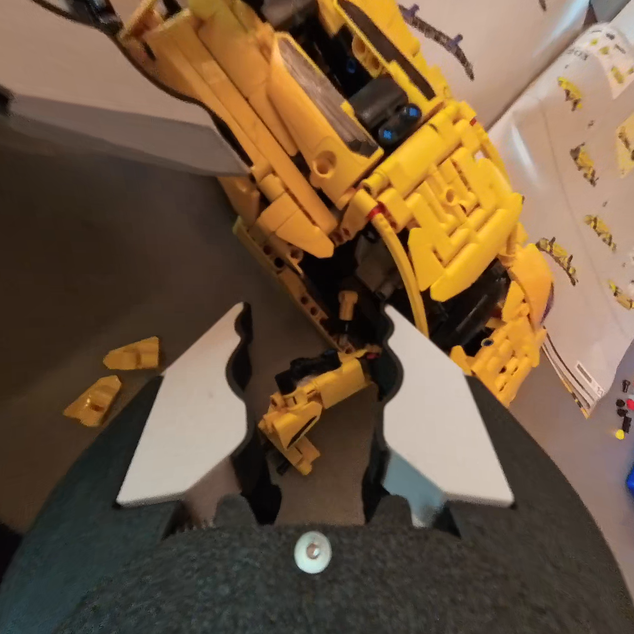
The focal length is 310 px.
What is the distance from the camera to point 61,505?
0.058 meters

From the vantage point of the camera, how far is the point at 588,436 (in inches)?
11.09

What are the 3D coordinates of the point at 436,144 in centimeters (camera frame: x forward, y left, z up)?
(12.7, -4.7, 6.7)

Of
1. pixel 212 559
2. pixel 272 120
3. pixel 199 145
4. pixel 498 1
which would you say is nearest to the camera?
pixel 212 559

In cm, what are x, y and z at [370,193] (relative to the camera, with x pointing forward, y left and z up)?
(12.0, -2.0, 4.5)

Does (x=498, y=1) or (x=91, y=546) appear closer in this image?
(x=91, y=546)

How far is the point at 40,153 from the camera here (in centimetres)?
13.3

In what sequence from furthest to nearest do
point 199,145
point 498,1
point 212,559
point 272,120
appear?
point 498,1 → point 272,120 → point 199,145 → point 212,559

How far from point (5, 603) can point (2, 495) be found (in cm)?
11.8

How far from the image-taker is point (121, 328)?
0.142m

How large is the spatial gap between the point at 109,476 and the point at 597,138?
36.4 cm

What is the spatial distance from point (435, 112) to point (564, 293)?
213mm

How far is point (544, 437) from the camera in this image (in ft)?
0.843

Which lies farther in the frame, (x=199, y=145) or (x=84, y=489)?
(x=199, y=145)

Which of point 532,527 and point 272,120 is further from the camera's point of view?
point 272,120

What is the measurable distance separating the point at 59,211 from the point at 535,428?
34.3cm

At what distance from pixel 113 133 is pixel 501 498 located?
119 millimetres

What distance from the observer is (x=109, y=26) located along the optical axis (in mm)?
140

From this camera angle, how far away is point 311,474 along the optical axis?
0.578 feet

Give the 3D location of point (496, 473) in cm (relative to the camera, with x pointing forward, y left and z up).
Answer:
(6.3, -3.8, -3.3)

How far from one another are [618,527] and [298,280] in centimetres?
42.3

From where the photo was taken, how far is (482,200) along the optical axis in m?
0.136

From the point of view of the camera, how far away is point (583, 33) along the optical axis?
0.248m
